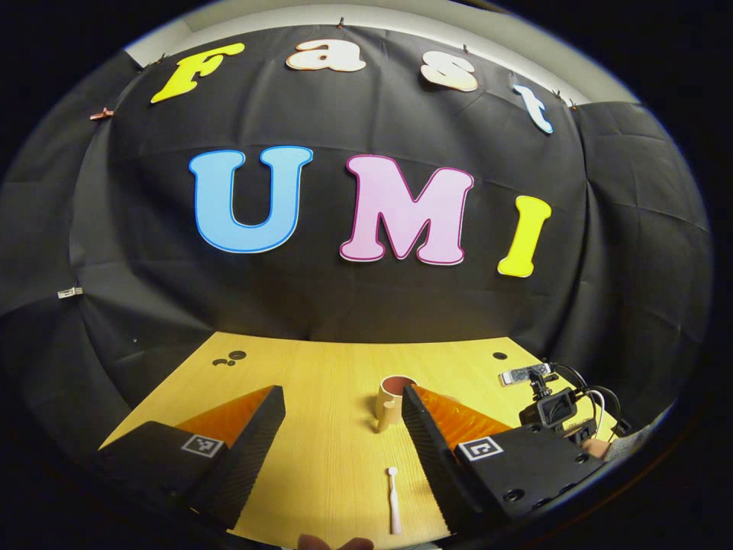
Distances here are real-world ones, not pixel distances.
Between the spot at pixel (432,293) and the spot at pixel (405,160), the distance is 0.427 meters.
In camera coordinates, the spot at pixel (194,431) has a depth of 0.068 meters.
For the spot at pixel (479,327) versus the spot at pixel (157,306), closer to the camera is the spot at pixel (157,306).
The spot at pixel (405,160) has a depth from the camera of 0.571 meters.
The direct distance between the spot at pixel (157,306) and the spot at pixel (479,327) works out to 1.046 meters.
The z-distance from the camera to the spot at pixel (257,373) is 0.516 meters.
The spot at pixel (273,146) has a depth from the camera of 0.501 meters.
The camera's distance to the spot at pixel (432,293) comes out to 0.695 meters.
